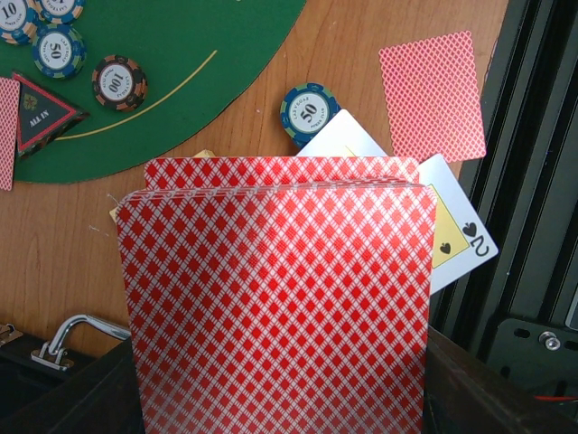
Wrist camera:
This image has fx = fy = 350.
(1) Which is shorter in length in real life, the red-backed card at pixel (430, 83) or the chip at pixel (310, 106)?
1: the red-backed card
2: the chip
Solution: 2
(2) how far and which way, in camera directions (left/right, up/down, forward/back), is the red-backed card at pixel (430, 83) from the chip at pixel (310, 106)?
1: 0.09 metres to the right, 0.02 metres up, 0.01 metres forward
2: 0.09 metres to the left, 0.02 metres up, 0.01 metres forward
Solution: 1
